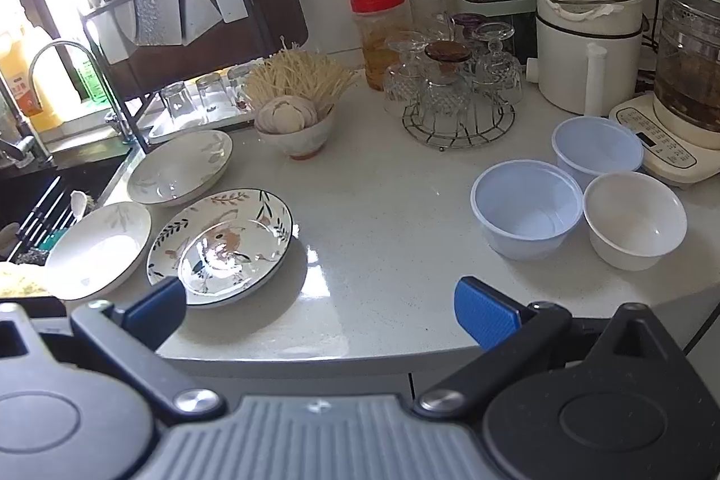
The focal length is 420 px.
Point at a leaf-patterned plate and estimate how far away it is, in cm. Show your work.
Location: (180, 168)
Endpoints: (132, 201), (231, 138)
Apparent size = sqrt((231 - 132)^2 + (201 - 138)^2) = 117 px
True size ≈ 18.4 cm
Distance from the camera = focal length * true size / apparent size = 420 * 18.4 / 117 = 66.1 cm
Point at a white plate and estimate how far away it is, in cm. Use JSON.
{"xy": [100, 250], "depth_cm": 55.0}
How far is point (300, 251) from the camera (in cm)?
46.3
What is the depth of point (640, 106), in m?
0.450
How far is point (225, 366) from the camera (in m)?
0.370
